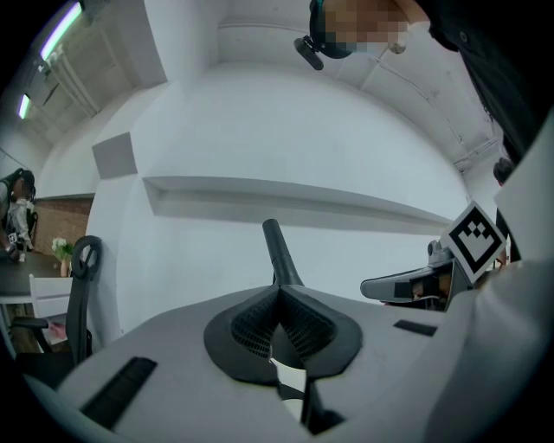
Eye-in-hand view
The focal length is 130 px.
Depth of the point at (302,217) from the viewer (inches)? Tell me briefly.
The point at (302,217) lies at roughly 27.0 in from the camera.
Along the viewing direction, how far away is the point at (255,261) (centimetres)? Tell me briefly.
The distance between the lens and the point at (255,261) is 59.3 cm.
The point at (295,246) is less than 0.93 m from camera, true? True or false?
True
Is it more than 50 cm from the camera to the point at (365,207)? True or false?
True
